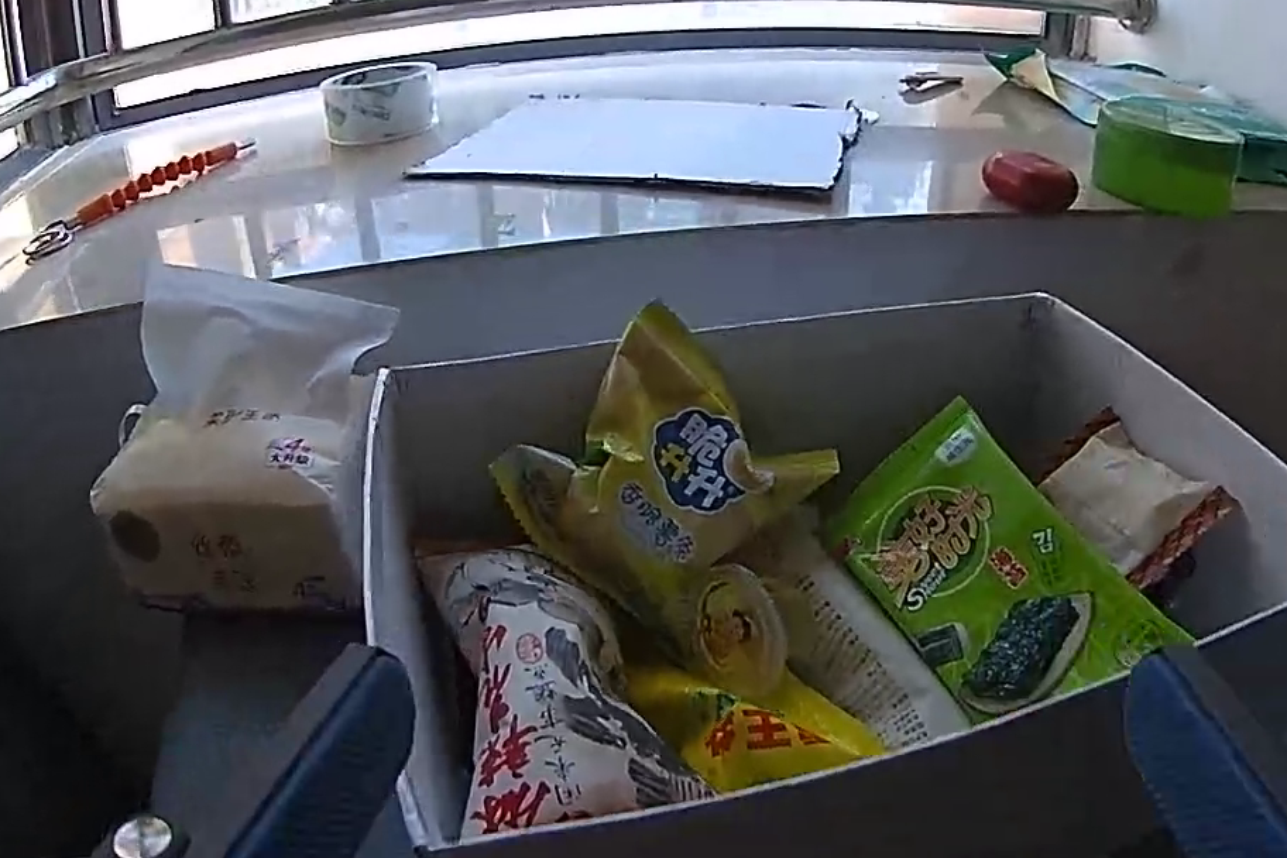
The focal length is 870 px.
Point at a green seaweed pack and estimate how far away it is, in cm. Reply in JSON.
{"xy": [991, 560], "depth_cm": 29.5}
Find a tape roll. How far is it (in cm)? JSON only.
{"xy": [380, 102], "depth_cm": 58.8}
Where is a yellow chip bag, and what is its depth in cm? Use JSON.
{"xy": [673, 476], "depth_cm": 30.3}
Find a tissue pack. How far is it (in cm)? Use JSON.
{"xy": [236, 469], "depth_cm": 31.4}
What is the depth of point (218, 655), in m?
0.32
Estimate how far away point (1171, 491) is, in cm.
30.1
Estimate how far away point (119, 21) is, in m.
0.63
